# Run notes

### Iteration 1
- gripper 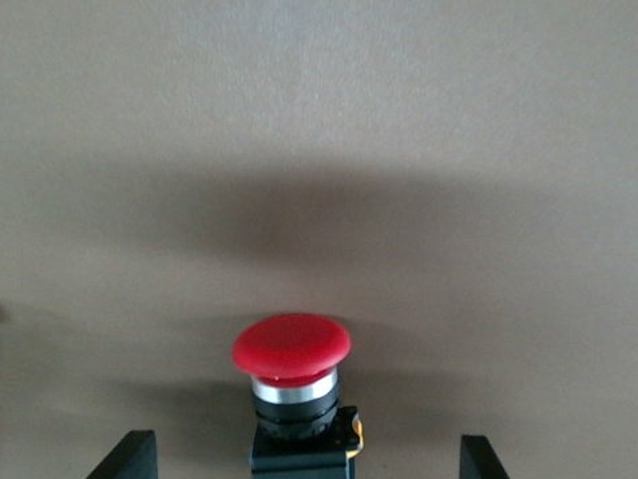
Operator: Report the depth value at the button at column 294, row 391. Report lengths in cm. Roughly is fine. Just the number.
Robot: 16

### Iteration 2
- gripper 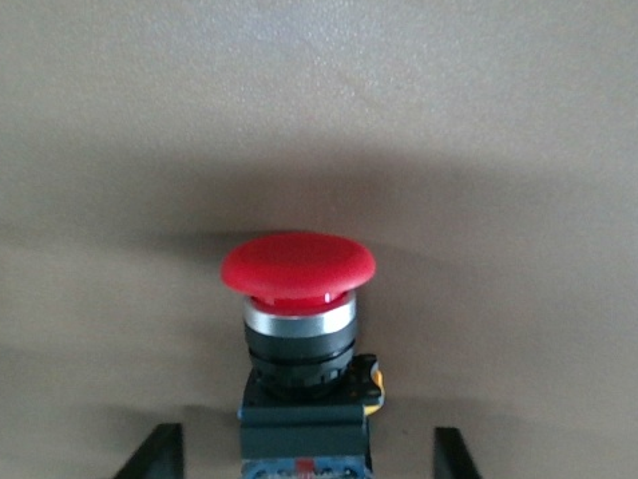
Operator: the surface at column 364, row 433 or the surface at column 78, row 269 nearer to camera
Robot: surface at column 364, row 433

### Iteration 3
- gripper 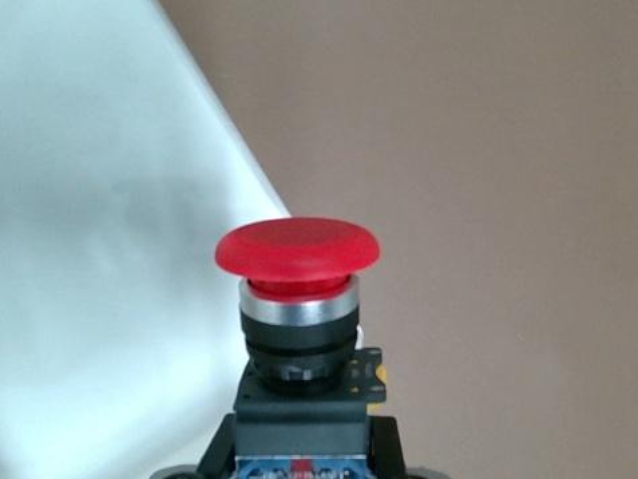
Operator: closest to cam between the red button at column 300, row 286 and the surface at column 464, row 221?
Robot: red button at column 300, row 286
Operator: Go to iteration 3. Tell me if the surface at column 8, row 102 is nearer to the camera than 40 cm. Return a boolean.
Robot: true
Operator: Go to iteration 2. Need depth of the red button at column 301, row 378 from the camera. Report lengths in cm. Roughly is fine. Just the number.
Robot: 13
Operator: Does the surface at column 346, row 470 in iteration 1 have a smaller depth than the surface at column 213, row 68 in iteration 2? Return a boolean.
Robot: false
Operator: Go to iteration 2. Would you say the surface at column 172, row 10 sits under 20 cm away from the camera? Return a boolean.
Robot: true
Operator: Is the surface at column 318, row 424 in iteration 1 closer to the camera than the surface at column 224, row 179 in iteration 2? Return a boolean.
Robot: false
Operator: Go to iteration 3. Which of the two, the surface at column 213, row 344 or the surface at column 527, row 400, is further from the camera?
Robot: surface at column 527, row 400
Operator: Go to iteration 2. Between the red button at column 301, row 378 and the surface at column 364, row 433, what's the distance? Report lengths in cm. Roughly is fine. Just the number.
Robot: 2
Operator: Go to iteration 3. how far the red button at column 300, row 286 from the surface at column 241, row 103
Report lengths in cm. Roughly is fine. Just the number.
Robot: 32
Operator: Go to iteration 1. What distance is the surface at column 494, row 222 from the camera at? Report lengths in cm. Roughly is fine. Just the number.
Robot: 18
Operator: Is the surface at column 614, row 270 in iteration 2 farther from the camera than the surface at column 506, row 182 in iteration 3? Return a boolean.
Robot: false
